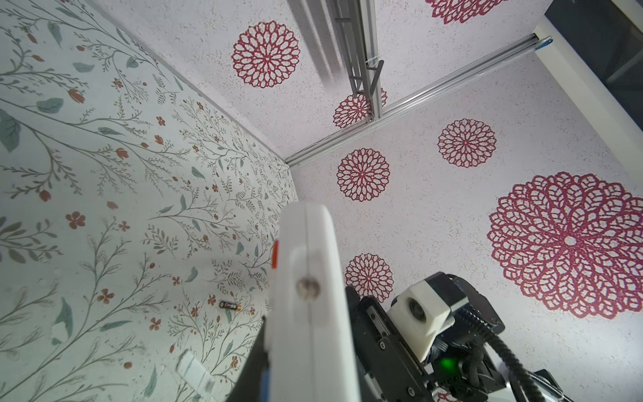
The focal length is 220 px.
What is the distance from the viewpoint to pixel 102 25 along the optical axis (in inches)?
13.62

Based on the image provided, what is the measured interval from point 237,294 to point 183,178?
0.703 feet

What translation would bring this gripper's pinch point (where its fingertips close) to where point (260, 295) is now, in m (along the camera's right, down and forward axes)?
(-0.087, 0.138, 0.376)

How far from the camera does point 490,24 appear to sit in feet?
2.139

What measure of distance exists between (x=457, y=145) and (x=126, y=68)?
921 millimetres

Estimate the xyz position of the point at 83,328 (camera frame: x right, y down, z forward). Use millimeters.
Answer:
(-202, 113, 208)

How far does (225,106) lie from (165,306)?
523 millimetres

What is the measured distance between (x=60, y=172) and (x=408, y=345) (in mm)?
387

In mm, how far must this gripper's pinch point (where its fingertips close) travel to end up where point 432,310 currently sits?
146

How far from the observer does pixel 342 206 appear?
911 millimetres

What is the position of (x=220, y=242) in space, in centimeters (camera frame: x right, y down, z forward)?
(-15.1, 7.5, 41.6)

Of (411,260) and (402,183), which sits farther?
(402,183)

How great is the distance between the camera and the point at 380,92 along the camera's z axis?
2.453 ft

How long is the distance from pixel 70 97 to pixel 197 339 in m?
0.324

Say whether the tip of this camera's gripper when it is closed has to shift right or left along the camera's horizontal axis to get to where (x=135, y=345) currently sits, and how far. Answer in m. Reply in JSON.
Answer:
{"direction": "left", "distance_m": 0.177}

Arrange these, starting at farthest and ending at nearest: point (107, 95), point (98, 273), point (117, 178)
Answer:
point (107, 95), point (117, 178), point (98, 273)

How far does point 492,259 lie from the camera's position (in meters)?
0.695

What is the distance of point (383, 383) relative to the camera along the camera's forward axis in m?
0.080

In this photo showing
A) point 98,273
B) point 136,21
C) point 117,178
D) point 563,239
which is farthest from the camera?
point 563,239

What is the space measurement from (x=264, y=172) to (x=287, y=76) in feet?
0.877

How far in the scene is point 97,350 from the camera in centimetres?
21.2

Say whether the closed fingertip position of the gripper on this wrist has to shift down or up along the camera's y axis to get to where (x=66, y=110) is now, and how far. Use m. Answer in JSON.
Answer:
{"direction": "up", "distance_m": 0.146}

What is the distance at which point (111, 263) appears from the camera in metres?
0.247

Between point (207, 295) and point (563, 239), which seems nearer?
point (207, 295)

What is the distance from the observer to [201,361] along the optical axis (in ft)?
0.991

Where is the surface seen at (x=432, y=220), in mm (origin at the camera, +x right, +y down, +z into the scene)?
(453, 71, 779)

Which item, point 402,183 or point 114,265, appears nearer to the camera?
point 114,265
